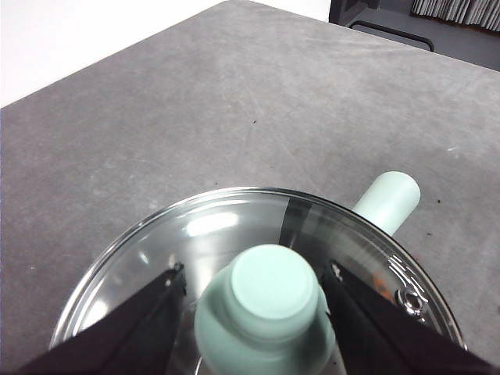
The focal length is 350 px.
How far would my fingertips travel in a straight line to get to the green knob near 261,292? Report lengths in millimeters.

Measured from the fingertips, the green knob near 261,292 is 19 millimeters away.

